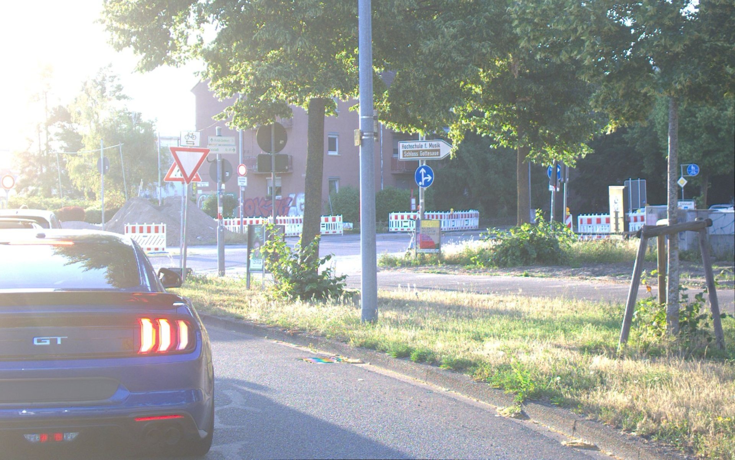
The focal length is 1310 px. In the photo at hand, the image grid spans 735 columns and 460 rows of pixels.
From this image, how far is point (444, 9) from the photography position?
2153cm

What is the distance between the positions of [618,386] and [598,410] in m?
1.15

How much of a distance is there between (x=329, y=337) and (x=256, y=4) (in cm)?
560

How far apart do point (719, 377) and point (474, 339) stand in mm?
3409

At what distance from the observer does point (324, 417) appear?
9495 millimetres

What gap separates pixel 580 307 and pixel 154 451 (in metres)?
11.4

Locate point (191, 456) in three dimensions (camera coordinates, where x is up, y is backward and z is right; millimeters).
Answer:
(-1225, -7010, -926)

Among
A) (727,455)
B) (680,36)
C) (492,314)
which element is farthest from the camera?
(492,314)

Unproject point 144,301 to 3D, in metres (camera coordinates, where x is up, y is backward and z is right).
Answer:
(-0.39, -6.77, -1.14)

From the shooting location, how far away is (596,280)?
24.6 meters

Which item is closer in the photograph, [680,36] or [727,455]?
[727,455]

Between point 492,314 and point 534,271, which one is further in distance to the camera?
point 534,271

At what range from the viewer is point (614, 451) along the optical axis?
809cm

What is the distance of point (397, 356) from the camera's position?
1260 cm

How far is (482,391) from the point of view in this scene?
1049cm

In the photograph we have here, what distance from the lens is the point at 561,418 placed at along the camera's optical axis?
9.04m

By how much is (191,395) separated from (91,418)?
22.4 inches

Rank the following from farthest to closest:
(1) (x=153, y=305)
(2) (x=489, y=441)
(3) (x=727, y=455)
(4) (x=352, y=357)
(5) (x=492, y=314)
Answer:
(5) (x=492, y=314) > (4) (x=352, y=357) > (2) (x=489, y=441) > (3) (x=727, y=455) > (1) (x=153, y=305)

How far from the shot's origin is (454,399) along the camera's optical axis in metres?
10.4

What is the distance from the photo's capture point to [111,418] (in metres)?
6.60

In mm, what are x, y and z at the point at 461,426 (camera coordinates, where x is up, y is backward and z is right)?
(-1376, -9034, 665)

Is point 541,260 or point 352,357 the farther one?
point 541,260

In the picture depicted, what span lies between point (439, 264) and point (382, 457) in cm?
2478
